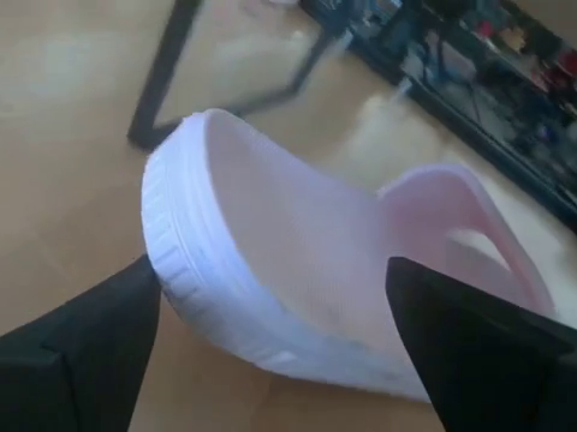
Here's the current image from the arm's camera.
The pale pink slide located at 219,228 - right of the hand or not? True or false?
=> False.
